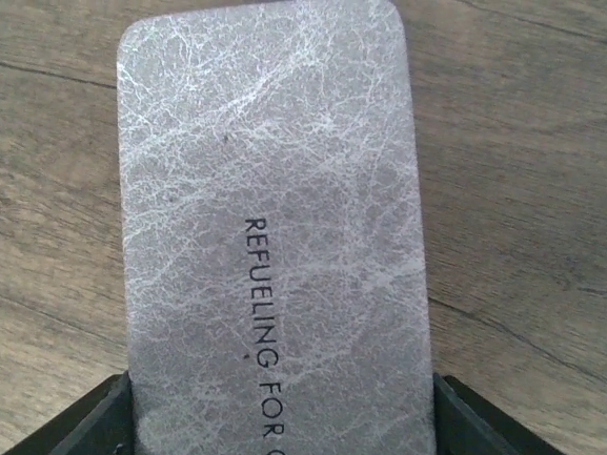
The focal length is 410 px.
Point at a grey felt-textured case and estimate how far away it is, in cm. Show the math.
Position in the image: (280, 352)
Edge pixels: (125, 263), (421, 248)
Apparent size = √((421 - 125)² + (263 - 248)²) = 296 px
Real size ≈ 6.3 cm
Depth = focal length · real size / apparent size = 410 · 6.3 / 296 = 8.7 cm
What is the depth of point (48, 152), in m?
0.127
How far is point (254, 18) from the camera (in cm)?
9.0
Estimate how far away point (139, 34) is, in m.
0.092
